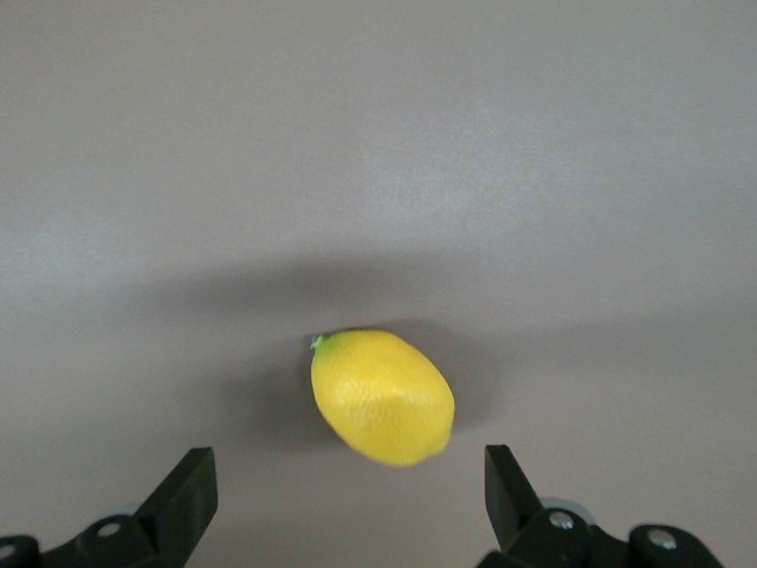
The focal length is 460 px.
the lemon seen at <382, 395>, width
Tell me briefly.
The span of the lemon seen at <382, 395> from edge to edge is 7.6 centimeters.
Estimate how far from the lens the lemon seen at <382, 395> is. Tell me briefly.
The lemon seen at <382, 395> lies at roughly 23.8 centimeters from the camera.
